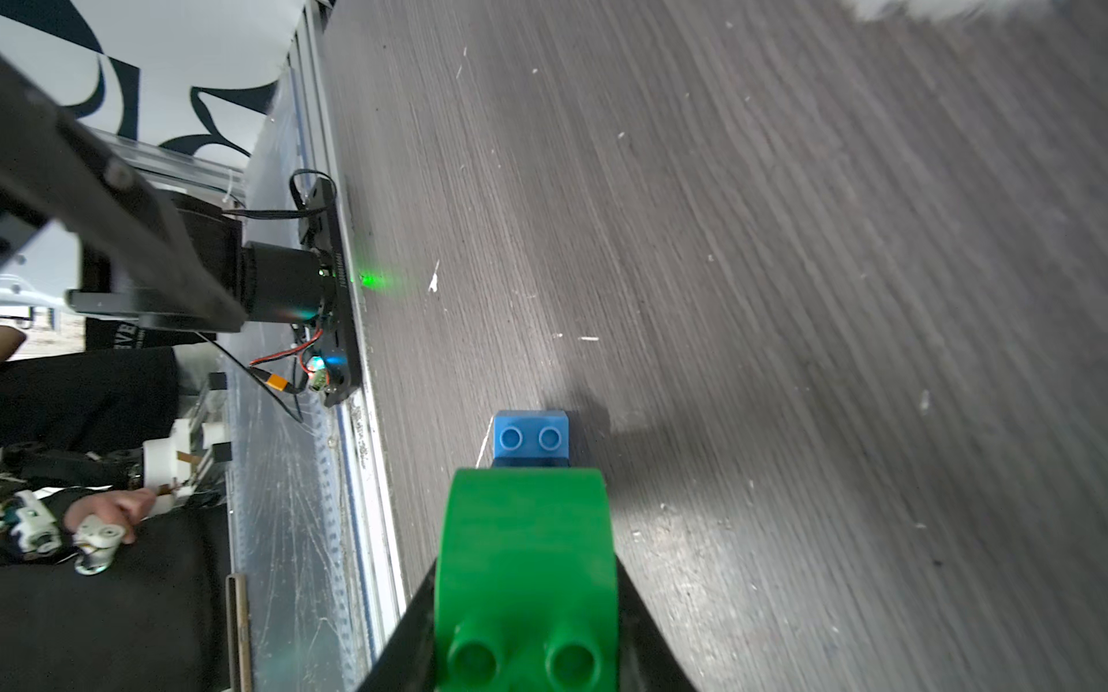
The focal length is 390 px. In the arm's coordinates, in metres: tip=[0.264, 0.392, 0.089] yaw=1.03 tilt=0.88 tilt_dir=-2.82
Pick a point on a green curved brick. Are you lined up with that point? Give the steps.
Green curved brick: pixel (525, 578)
Where the gripper would land if it went straight down: (664, 501)
Error right in the image: about 0.017 m (measured parallel to the ground, though from here the point appears left of the landing spot)
Error up in the image: about 0.012 m (measured parallel to the ground, though from here the point appears below the landing spot)
Image right, in the arm's axes = (cos(yaw), sin(yaw)) = (cos(1.03), sin(1.03)) = (0.515, 0.857)
Image up, in the arm's axes = (-sin(yaw), cos(yaw)) = (-0.857, 0.515)
Move = error right * image right + error up * image up = 0.017 * (0.515, 0.857) + 0.012 * (-0.857, 0.515) = (-0.002, 0.021) m
New position = tip + move = (0.264, 0.392) + (-0.002, 0.021) = (0.262, 0.413) m
Length of the move = sqrt((-0.002)^2 + 0.021^2) = 0.021 m
Lined up (within 0.02 m)? 0.021 >= 0.02, so no
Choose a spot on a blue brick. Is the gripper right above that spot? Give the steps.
Blue brick: pixel (528, 433)
Where the gripper would land if it went straight down: (664, 501)
Error right in the image: about -0.045 m
Error up in the image: about 0.022 m
Image right, in the arm's axes = (cos(yaw), sin(yaw)) = (cos(1.03), sin(1.03)) = (0.515, 0.857)
Image up, in the arm's axes = (-sin(yaw), cos(yaw)) = (-0.857, 0.515)
Move = error right * image right + error up * image up = -0.045 * (0.515, 0.857) + 0.022 * (-0.857, 0.515) = (-0.042, -0.027) m
New position = tip + move = (0.264, 0.392) + (-0.042, -0.027) = (0.222, 0.365) m
Length of the move = sqrt((-0.042)^2 + (-0.027)^2) = 0.050 m
Lined up (within 0.02 m)? 0.050 >= 0.02, so no
